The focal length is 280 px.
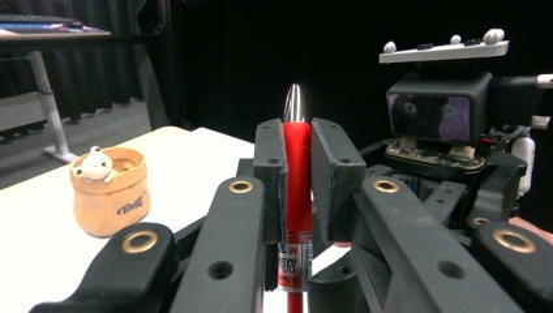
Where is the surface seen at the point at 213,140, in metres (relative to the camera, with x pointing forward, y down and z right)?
(0.559, -0.033, -0.125)

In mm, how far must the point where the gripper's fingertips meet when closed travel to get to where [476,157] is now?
95

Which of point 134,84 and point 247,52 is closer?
point 247,52

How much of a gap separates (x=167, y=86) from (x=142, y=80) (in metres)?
0.178

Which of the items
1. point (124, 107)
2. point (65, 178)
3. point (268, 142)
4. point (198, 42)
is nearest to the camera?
point (268, 142)

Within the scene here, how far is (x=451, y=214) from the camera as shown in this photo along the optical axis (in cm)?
12.0

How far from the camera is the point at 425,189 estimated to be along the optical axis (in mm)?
145

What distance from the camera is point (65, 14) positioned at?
189.6 centimetres

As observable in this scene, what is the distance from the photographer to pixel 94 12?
204.5cm

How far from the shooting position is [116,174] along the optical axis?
0.982 ft

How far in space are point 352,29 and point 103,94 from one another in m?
2.119

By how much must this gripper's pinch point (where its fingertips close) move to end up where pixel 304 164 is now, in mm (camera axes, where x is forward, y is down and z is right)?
(-18, 1, -1)

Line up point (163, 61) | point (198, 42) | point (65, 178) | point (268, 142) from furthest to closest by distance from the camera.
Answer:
1. point (163, 61)
2. point (198, 42)
3. point (65, 178)
4. point (268, 142)

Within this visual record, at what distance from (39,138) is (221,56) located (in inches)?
59.23

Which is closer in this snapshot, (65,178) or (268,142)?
(268,142)

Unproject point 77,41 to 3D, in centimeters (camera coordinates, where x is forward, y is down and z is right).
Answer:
(95.7, -39.5, -67.8)

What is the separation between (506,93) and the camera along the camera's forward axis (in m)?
0.123

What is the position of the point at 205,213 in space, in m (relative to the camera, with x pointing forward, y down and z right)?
(0.373, 0.074, -0.094)

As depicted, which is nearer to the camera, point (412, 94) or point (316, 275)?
point (316, 275)

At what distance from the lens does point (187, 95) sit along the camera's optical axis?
1365 millimetres

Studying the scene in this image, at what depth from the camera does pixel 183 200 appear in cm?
39.1

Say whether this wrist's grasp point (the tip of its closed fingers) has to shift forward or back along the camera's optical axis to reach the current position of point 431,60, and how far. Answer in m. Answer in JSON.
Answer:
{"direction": "forward", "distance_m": 0.026}

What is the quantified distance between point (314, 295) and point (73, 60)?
2.385 meters

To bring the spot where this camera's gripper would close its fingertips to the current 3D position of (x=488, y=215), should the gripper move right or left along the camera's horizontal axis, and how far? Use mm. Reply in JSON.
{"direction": "right", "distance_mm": 74}

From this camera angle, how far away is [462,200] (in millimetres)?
123

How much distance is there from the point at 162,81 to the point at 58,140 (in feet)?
2.325

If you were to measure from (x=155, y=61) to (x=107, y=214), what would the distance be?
121.0 cm
